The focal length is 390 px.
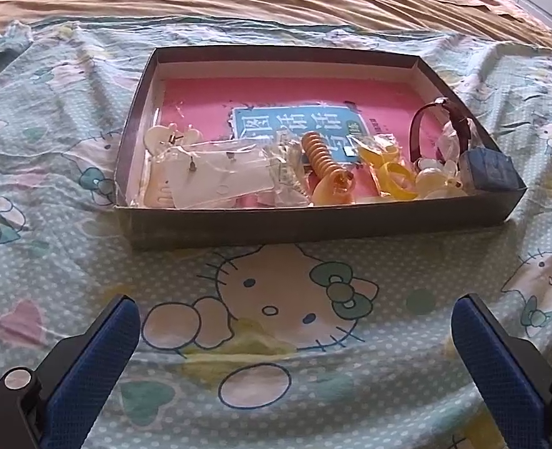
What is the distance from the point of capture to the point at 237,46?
0.37 m

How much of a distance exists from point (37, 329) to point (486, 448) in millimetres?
263

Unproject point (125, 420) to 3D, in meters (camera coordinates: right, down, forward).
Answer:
(-0.077, 0.100, 0.167)

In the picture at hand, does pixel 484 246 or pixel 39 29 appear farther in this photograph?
pixel 39 29

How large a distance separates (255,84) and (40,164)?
22.7 centimetres

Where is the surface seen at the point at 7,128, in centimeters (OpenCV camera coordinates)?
(-27.5, -9.1, 31.4)

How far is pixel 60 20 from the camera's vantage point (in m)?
0.49

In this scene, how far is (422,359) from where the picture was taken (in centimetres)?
19.3

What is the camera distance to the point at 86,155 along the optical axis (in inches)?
11.28

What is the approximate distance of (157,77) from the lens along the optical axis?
1.180 ft

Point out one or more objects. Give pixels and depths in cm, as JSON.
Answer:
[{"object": "tray", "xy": [319, 227], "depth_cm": 24.5}]

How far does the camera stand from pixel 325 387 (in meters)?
0.19

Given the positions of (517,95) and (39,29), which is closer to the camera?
(517,95)

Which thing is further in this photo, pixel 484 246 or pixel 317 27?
pixel 317 27

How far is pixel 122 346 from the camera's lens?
10.1cm

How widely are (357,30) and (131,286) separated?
476 mm

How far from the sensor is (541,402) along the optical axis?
0.199 ft

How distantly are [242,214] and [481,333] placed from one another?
0.514 feet
